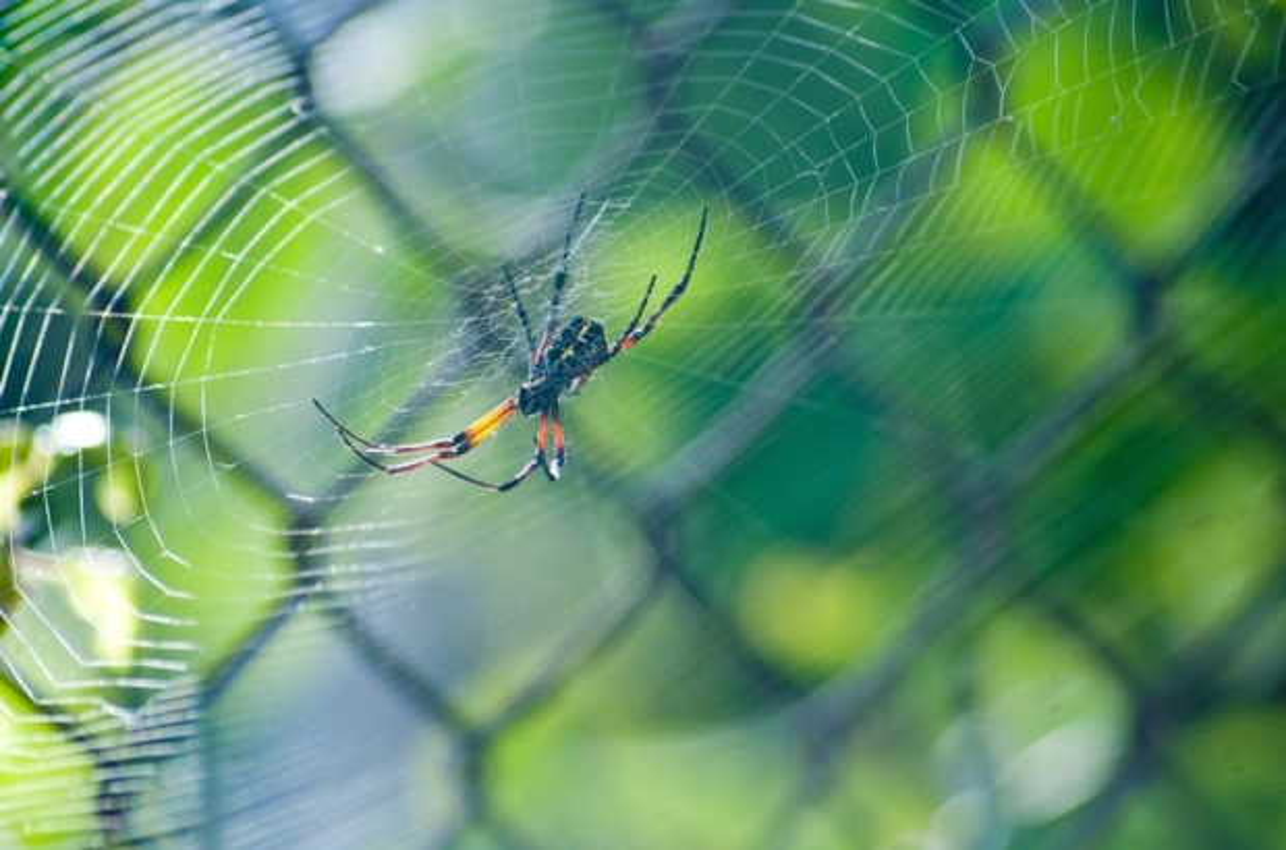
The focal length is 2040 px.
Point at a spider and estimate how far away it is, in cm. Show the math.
Pixel: (542, 380)
Edge pixels: (384, 471), (708, 210)
Size in pixels = √((708 - 384)² + (471 - 210)²) = 416 px
Physical size ≈ 6.6 cm
Distance from the camera = focal length · physical size / size in pixels = 2040 · 6.6 / 416 = 32.4 cm
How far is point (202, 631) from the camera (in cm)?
26.4
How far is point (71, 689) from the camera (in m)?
0.254
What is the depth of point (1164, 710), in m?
0.310
